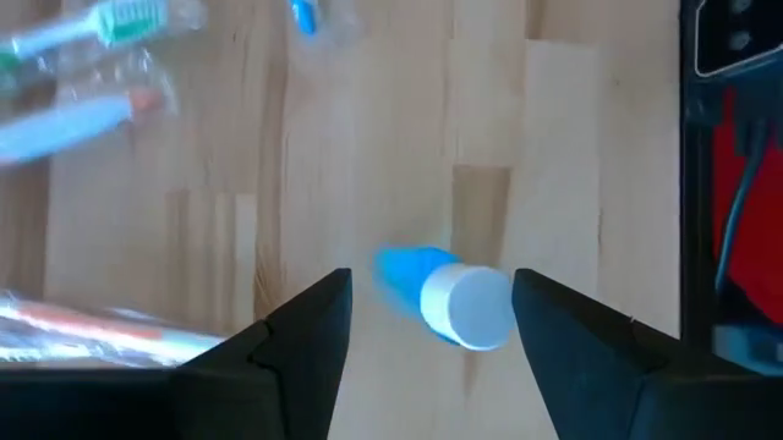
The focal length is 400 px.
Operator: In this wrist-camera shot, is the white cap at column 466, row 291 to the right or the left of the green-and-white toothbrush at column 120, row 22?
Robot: right
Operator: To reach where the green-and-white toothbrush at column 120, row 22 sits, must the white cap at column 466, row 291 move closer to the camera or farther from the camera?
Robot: farther
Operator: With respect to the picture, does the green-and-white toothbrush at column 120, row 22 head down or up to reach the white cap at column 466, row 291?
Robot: down
